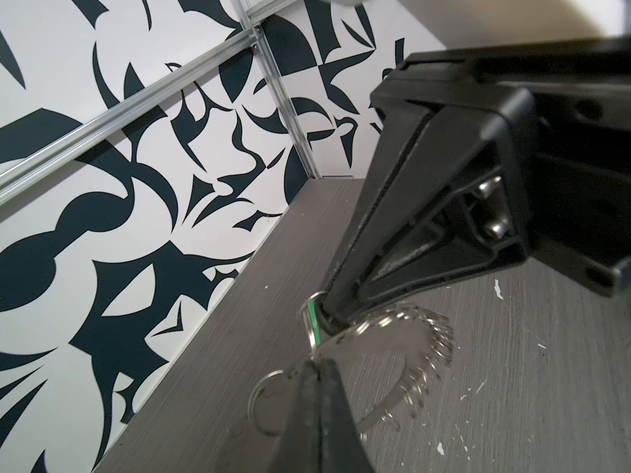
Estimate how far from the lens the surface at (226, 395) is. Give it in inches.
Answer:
~19.0 inches
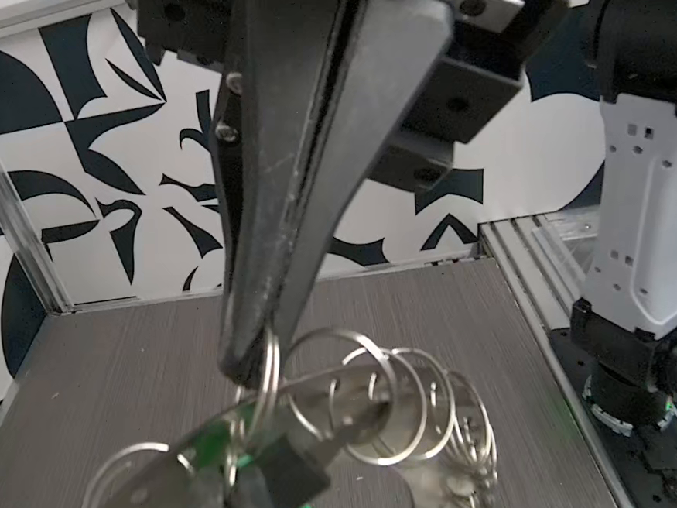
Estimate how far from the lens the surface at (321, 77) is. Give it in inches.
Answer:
~4.1 inches
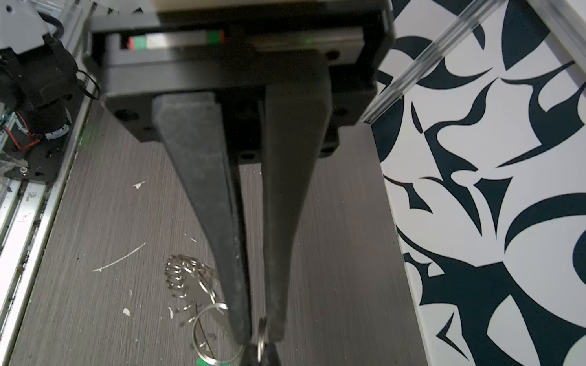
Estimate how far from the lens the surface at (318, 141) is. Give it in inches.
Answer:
~3.3 inches
